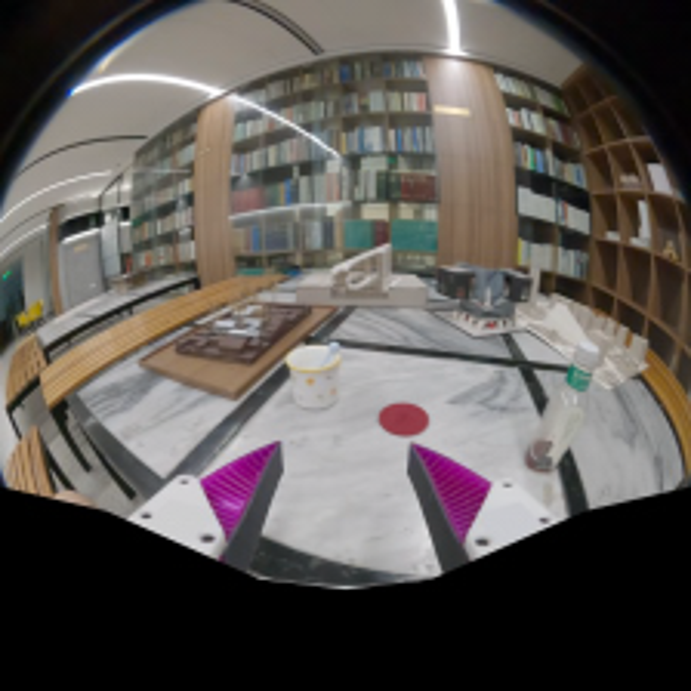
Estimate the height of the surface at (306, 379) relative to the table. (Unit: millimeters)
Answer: 70
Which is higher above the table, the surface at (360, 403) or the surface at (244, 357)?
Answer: surface at (244, 357)
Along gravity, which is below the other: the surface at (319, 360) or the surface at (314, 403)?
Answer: surface at (314, 403)
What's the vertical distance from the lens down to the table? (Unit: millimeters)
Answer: 311
